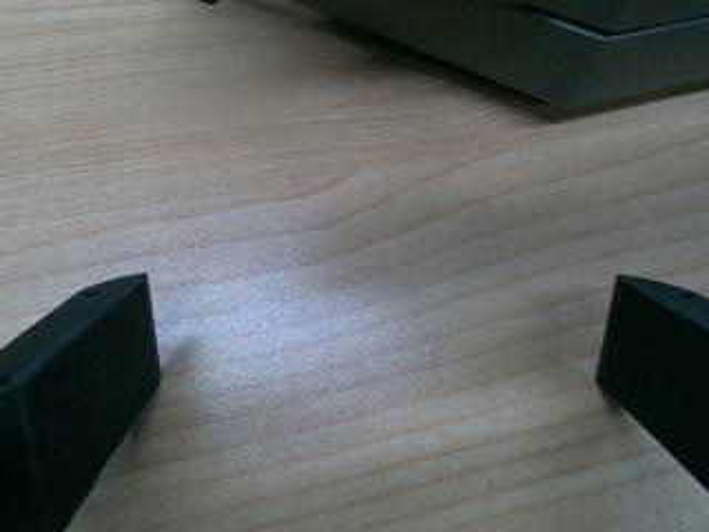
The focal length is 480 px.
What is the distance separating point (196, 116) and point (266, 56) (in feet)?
0.090

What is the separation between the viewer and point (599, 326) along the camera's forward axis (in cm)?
9.5

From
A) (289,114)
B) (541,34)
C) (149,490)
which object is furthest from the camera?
(289,114)

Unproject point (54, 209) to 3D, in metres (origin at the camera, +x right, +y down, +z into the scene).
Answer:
(-0.067, -0.013, 0.103)

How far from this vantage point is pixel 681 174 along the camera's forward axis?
0.115 m

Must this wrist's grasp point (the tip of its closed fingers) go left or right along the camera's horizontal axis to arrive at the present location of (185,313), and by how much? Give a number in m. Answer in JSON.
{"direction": "left", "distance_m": 0.036}

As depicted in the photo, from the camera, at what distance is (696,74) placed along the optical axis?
0.376ft

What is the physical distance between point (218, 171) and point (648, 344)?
0.090m

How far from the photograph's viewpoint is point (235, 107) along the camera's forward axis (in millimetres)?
119

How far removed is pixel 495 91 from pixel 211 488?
112 millimetres

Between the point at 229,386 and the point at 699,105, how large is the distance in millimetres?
133

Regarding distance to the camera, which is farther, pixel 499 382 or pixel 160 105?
pixel 160 105

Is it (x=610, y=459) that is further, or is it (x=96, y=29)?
(x=96, y=29)

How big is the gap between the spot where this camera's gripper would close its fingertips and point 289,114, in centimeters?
5.0

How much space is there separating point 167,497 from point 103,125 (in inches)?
3.46

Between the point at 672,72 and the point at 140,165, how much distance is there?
123 millimetres

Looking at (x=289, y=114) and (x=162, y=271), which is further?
(x=289, y=114)

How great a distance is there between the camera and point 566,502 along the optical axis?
0.080 m

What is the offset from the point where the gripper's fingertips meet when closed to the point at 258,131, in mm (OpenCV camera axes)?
(-27, -40, 2)

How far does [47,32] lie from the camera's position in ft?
0.430

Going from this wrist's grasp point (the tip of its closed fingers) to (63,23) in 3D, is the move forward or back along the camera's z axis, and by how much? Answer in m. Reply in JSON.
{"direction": "forward", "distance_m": 0.019}

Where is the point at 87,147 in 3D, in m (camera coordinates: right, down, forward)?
(-0.064, -0.028, 0.111)

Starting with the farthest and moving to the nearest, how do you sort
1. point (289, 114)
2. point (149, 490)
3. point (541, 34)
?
point (289, 114) > point (541, 34) > point (149, 490)

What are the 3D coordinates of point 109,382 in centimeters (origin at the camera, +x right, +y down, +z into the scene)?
(-3.3, 1.6, 6.3)

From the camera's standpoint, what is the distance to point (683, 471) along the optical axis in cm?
8.2

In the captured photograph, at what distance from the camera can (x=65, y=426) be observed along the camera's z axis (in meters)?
0.055

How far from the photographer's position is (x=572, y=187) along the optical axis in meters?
0.112
